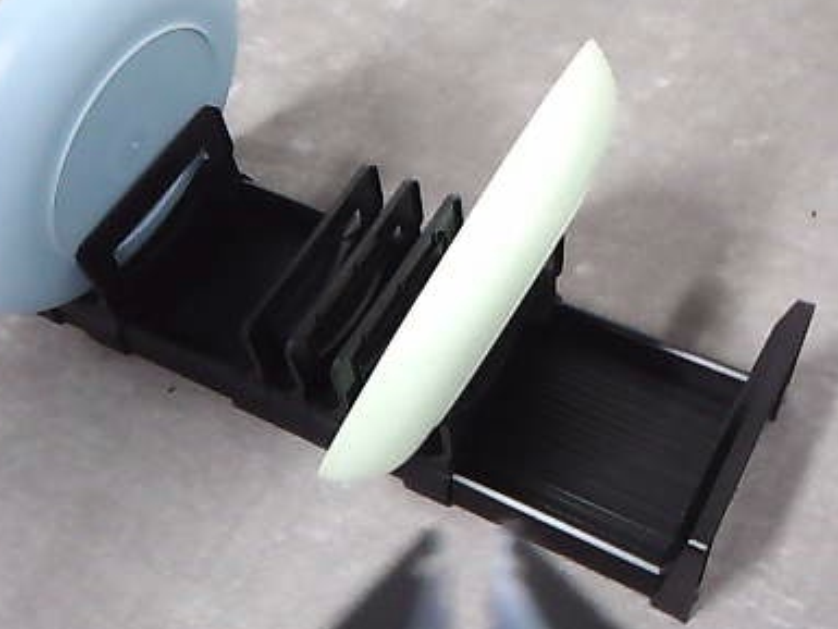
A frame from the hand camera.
Q1. To reach the green plate at (x=488, y=260), which way would the rack at (x=627, y=455) need to slide across the image, right or left?
A1. left

Q2. Would moving the blue plate at (x=66, y=105) left or right bring it to the horizontal centre of the image?
A2. right

Q3. To get the rack at (x=627, y=455) over to the green plate at (x=488, y=260), would it have to move closer to the camera or farther from the camera?
A3. closer

Q4. To get to the green plate at (x=488, y=260), does the blue plate at (x=66, y=105) need to travel up or down in the frame?
A4. down

Q5. To get the rack at (x=627, y=455) onto the blue plate at (x=66, y=105), is the required image direction down or up?
A5. up

